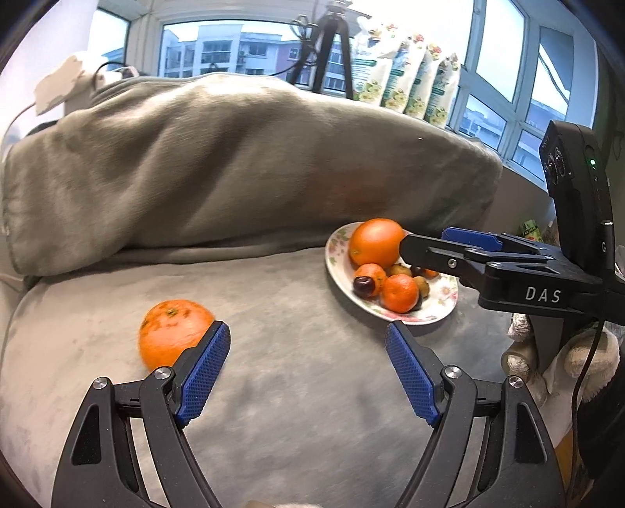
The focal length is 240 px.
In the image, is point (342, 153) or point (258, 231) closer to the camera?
point (342, 153)

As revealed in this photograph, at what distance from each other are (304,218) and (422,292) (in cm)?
17.4

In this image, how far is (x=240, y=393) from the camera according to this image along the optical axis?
172 mm

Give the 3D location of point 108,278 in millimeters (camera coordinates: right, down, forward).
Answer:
(-248, 24, 220)

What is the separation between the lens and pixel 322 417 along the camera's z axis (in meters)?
0.166

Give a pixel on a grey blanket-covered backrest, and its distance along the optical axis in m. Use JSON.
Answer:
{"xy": [234, 164], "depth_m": 0.227}

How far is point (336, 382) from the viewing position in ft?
0.634

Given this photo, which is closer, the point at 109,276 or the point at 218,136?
the point at 218,136

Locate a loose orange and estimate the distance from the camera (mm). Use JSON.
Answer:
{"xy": [174, 332], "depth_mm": 149}

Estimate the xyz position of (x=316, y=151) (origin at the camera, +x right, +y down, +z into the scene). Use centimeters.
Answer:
(0.8, -11.3, 23.3)

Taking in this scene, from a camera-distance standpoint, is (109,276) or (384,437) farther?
(109,276)

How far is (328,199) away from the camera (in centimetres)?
28.5

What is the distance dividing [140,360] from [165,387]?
15.6 centimetres

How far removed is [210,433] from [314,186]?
26.3cm

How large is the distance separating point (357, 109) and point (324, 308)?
8.96 inches

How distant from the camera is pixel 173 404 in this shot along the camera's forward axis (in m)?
0.059

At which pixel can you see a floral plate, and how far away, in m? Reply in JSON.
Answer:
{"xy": [441, 309], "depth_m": 0.243}

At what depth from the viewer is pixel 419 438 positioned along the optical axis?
5.93 inches

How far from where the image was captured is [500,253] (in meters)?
0.096

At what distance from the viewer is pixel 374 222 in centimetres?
28.3
